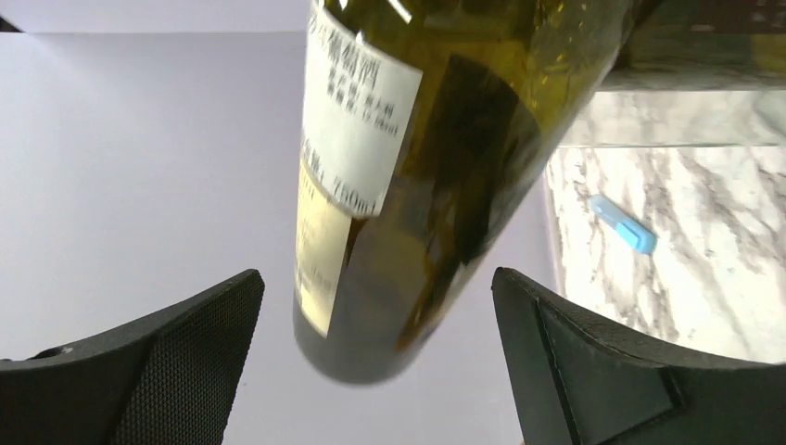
If the gripper's fingertips can travel only 20 cm, is the white label at pixel x=361, y=83 within reach? Reply YES or NO.
Answer:
YES
Could you check whether the bottle at pixel x=451, y=82 is right or left of the gripper in this image?
Answer:
right
